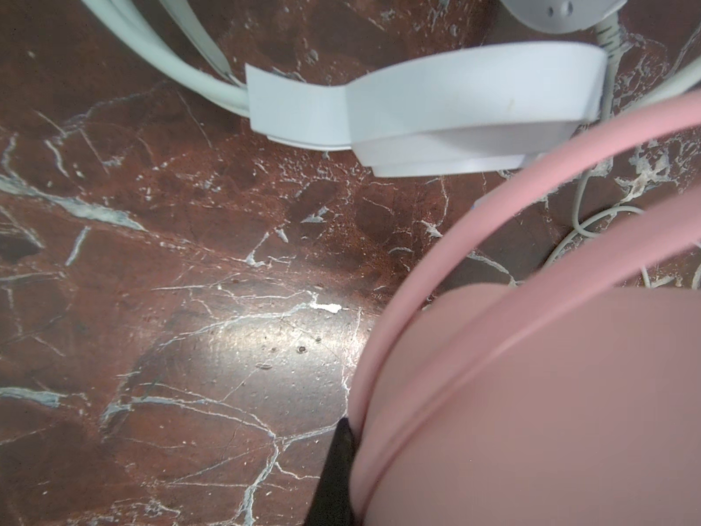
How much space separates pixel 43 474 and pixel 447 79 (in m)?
0.281

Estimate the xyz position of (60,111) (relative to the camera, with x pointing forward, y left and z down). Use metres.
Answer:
(0.132, 0.125, -0.061)

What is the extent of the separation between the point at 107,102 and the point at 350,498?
17.3 cm

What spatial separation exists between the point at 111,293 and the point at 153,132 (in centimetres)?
8.1

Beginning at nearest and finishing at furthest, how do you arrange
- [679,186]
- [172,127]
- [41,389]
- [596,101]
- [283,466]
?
[596,101], [172,127], [41,389], [283,466], [679,186]

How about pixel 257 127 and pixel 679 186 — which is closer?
pixel 257 127

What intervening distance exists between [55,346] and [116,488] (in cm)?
10.0

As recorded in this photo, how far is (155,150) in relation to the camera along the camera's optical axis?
145 mm

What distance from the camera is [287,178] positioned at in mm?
164

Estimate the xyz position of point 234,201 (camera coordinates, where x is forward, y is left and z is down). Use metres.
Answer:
(0.161, 0.062, -0.031)

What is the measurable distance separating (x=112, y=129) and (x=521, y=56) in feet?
0.544

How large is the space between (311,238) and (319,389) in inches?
4.07

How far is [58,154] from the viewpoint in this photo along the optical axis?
0.136m

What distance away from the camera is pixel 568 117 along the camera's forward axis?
0.275 feet

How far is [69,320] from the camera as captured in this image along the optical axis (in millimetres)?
158

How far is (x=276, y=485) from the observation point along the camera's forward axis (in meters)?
0.229

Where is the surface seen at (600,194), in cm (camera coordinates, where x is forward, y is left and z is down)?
(22.6, -19.9, -5.1)

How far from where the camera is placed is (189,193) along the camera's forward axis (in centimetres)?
15.4

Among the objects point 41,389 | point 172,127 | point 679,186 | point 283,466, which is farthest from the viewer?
point 679,186

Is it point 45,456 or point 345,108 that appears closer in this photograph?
point 345,108

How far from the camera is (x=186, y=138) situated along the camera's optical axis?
0.481 feet

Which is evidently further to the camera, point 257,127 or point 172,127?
point 172,127

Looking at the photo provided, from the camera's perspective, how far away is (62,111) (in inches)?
5.21
